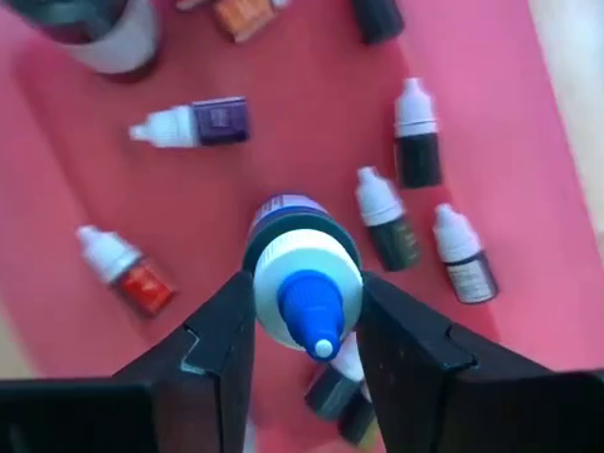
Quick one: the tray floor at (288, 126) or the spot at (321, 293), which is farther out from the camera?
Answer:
the tray floor at (288, 126)
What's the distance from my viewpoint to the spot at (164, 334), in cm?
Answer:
19.2 cm
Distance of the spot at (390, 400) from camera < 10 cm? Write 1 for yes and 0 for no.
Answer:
1
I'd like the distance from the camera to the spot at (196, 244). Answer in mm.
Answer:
189 mm
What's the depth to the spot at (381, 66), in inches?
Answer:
7.5 in
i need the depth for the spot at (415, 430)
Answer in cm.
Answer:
7.5 cm
